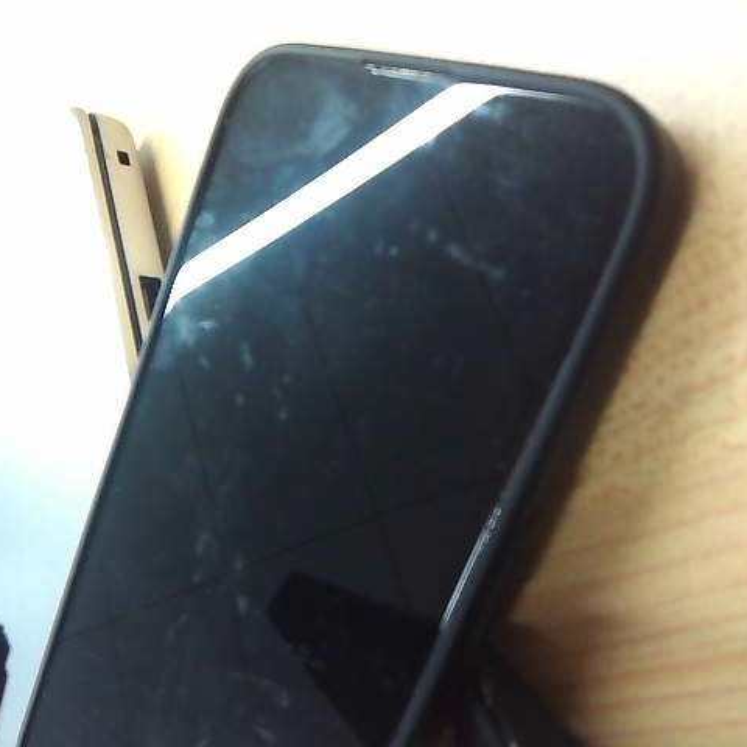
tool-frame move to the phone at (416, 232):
2.4 cm right, 4.9 cm up, 2.6 cm forward
